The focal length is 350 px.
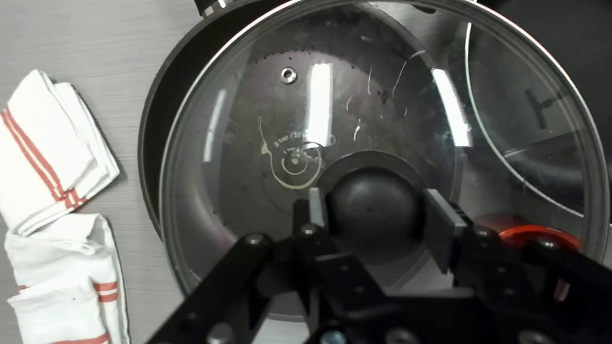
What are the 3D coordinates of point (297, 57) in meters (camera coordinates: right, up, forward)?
(-0.006, 0.071, 0.216)

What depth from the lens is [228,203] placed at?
0.232 meters

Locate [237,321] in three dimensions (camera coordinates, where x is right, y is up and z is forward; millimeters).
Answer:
(-18, -39, 92)

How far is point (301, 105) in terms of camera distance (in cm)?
21.8

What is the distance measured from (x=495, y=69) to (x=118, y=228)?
440mm

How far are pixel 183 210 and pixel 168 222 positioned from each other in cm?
1.3

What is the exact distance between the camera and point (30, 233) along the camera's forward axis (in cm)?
45.1

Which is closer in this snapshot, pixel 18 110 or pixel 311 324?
pixel 311 324

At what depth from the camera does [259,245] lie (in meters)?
0.114

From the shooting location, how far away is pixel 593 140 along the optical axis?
19.0cm

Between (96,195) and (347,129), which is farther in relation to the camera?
(96,195)

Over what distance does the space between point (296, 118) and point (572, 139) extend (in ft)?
0.513

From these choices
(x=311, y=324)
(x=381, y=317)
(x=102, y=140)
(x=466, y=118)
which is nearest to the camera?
(x=381, y=317)

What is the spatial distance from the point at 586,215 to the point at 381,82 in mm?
137

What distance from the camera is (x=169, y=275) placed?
0.432 metres

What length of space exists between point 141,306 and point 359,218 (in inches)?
15.66

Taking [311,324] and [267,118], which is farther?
[267,118]

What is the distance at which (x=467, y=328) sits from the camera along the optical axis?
8.6cm

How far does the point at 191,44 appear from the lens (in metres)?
0.349

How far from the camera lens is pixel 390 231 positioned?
161mm

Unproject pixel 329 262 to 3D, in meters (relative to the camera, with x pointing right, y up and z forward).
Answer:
(0.007, -0.026, 0.101)

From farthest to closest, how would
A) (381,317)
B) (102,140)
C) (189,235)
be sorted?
(102,140)
(189,235)
(381,317)

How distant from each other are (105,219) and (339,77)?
1.237 feet
